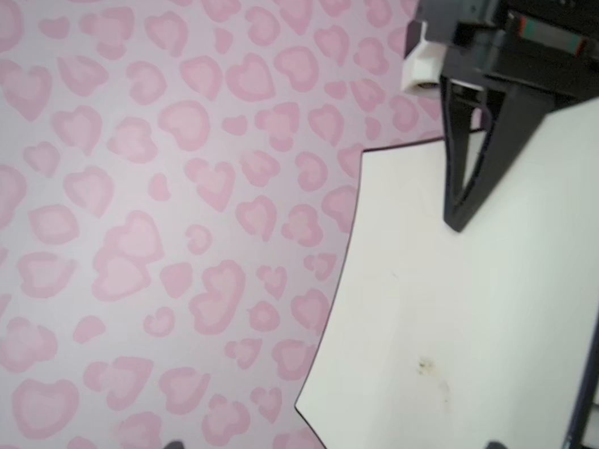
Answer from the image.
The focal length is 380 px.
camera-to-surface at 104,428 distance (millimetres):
500
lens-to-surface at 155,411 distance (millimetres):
514
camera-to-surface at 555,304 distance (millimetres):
136
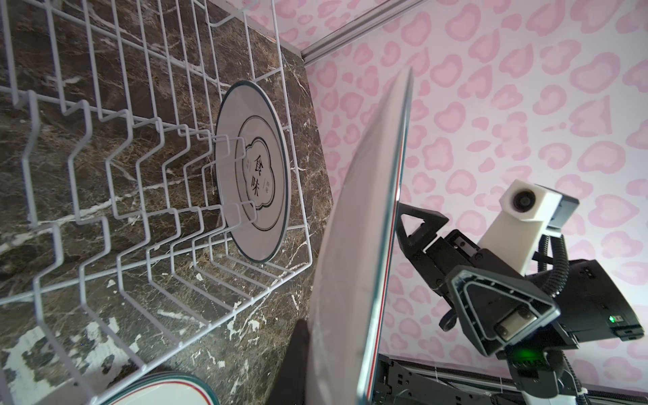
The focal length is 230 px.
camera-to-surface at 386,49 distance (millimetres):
637
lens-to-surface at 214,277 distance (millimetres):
321
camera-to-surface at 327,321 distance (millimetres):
72
